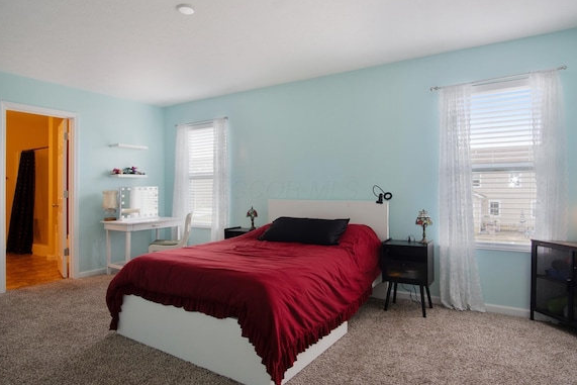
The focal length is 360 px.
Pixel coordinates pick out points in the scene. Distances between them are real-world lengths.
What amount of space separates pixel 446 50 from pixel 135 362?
3.86 metres

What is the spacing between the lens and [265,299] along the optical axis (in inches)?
82.7

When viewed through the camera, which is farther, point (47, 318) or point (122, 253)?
point (122, 253)

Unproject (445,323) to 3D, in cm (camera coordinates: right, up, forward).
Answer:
(137, -115, 316)

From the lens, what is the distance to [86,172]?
5.03 metres

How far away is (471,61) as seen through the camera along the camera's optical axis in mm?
3578

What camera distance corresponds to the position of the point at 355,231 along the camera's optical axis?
3.67 metres

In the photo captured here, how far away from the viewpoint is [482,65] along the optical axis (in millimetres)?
3521

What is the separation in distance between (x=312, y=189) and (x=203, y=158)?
196cm

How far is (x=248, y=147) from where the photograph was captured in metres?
5.11

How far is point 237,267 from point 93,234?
11.6 ft

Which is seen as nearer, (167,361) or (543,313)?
(167,361)

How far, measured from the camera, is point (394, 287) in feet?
12.2

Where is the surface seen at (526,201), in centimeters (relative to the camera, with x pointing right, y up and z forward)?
(221, -8, 333)

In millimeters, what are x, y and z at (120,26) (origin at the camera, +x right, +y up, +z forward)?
(-1430, 1416, 3109)

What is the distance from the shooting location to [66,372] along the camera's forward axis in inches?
93.5

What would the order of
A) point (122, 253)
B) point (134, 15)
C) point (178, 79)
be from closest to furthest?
1. point (134, 15)
2. point (178, 79)
3. point (122, 253)

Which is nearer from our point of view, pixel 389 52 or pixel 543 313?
pixel 543 313

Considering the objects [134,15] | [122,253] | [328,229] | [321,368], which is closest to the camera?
[321,368]

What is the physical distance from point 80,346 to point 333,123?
3.30m

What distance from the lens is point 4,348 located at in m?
2.75

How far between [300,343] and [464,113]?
8.84 ft

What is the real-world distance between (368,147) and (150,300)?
273cm
